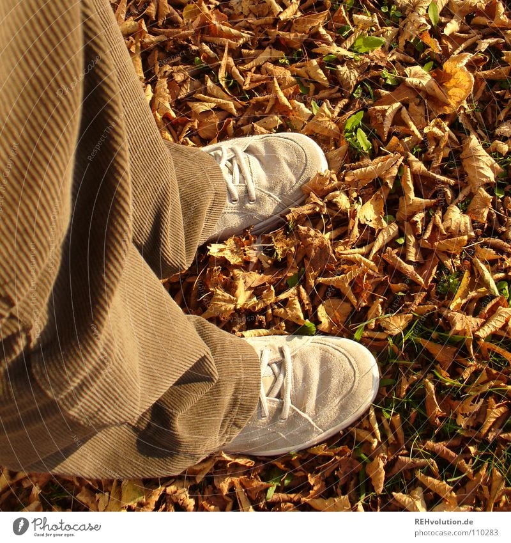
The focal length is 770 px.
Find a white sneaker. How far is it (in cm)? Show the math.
Position in the image: (306, 392)
Endpoints: (228, 452), (364, 347)
Size in pixels = √((364 - 228)² + (452 - 347)²) = 172 px
True size ≈ 17.8 cm
Distance = focal length × true size / size in pixels = 770 × 17.8 / 172 = 79.7 cm
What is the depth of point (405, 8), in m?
0.891
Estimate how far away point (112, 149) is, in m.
0.561
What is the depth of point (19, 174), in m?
0.547
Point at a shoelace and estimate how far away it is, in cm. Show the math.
Position in the image: (279, 382)
Endpoints: (280, 419), (282, 345)
Size in pixels = √((282 - 280)² + (419 - 345)²) = 74 px
True size ≈ 7.7 cm
Distance = focal length × true size / size in pixels = 770 × 7.7 / 74 = 80.1 cm
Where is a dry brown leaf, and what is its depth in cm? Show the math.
Position in the image: (478, 164)
Endpoints: (468, 135), (486, 184)
Size in pixels = √((486 - 468)² + (184 - 135)²) = 52 px
True size ≈ 5.7 cm
Distance = focal length × true size / size in pixels = 770 × 5.7 / 52 = 84.4 cm
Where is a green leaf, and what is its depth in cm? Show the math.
Position in the image: (367, 43)
Endpoints: (351, 47), (384, 40)
Size in pixels = √((384 - 351)² + (47 - 40)²) = 34 px
True size ≈ 3.9 cm
Distance = focal length × true size / size in pixels = 770 × 3.9 / 34 = 88.3 cm
